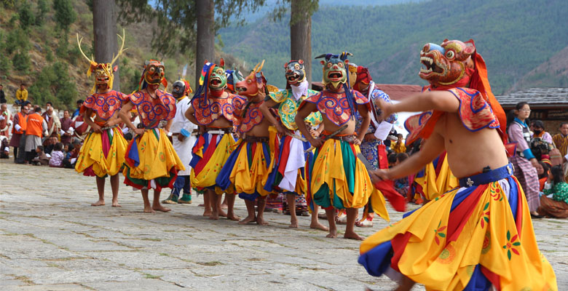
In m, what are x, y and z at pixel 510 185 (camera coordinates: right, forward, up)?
(1.23, 3.62, -0.22)

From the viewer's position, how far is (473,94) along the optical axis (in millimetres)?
3621

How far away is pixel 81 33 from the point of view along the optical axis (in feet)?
136

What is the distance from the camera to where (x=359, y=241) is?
22.5ft

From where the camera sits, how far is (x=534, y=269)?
3.41 m

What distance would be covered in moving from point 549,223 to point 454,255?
23.0ft

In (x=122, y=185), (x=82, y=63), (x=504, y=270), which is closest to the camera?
(x=504, y=270)

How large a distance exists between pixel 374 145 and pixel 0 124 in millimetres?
15218

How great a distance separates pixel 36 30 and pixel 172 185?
31507 millimetres

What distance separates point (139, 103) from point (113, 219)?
5.50ft

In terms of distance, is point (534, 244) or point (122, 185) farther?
point (122, 185)

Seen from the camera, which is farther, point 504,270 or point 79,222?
point 79,222

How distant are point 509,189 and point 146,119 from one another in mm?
5903

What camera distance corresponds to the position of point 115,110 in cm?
912

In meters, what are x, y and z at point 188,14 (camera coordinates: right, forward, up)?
(-2.56, 17.83, 3.51)

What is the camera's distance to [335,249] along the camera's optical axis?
613cm

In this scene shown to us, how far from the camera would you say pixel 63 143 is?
19797 millimetres

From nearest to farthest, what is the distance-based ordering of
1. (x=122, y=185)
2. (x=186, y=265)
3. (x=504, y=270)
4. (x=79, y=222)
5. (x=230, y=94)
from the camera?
1. (x=504, y=270)
2. (x=186, y=265)
3. (x=79, y=222)
4. (x=230, y=94)
5. (x=122, y=185)

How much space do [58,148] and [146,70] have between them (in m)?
10.8

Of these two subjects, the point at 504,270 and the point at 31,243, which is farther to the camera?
the point at 31,243

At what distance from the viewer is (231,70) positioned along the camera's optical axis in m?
8.80

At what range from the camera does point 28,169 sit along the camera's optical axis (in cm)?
1706

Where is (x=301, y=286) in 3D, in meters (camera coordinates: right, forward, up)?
(0.11, 4.32, -0.91)
